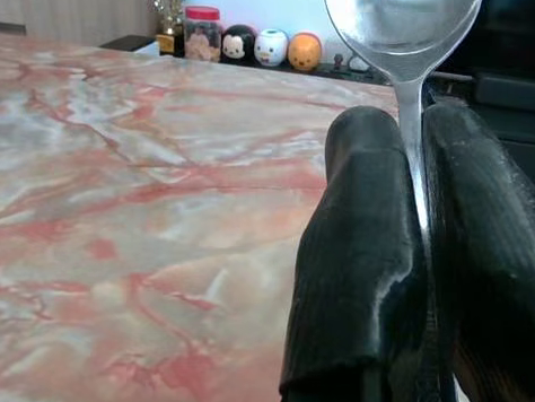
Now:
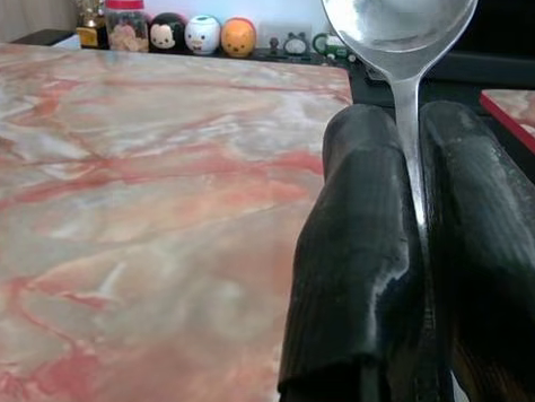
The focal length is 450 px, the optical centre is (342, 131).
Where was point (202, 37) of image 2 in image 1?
[270, 50]
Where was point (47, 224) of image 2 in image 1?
[155, 224]
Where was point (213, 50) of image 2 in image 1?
[280, 62]
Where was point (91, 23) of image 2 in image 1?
[170, 30]
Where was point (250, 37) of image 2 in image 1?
[315, 52]
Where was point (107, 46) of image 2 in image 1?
[183, 53]
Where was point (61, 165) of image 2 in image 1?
[161, 169]
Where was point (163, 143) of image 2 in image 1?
[250, 155]
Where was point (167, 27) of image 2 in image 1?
[239, 38]
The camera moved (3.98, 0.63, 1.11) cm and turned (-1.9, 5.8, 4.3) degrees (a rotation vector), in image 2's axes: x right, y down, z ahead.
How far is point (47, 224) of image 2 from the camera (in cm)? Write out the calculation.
Same point in image 1: (155, 224)
Lens distortion: small
Without the rotation = (155, 224) rotated by (1.9, -5.8, -4.3) degrees = (108, 229)
Parallax in x = 108 − 47 = 61 px
Pixels from centre = 108 − 342 = -234 px
Depth = (focal length × move right − pixels from centre × move ahead) / parallax = (450 × 3.98 − (-234) × 1.11) / 61 = (1791 − (-259.74)) / 61 = 2050.74 / 61 = 33.6 cm
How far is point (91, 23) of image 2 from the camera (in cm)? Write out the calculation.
Same point in image 1: (170, 30)
Lens distortion: small
Without the rotation = (170, 30) rotated by (1.9, -5.8, -4.3) degrees = (106, 25)
Parallax in x = 106 − 91 = 15 px
Pixels from centre = 106 − 342 = -236 px
Depth = (focal length × move right − pixels from centre × move ahead) / parallax = (450 × 3.98 − (-236) × 1.11) / 15 = (1791 − (-261.96)) / 15 = 2052.96 / 15 = 136.9 cm
